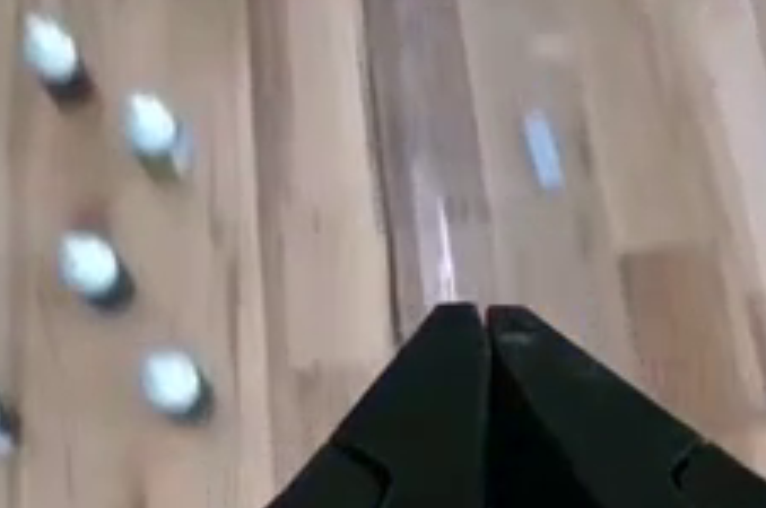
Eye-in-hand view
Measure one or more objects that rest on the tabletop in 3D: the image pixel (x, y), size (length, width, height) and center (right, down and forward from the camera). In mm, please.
- small white-capped bottle: [171, 384]; [20, 20, 31]; [-70, 47, 384] mm
- small white-capped bottle: [93, 269]; [17, 17, 41]; [-100, 9, 393] mm
- small white-capped bottle: [154, 133]; [20, 17, 39]; [-83, -41, 410] mm
- small white-capped bottle: [49, 49]; [23, 18, 35]; [-126, -73, 424] mm

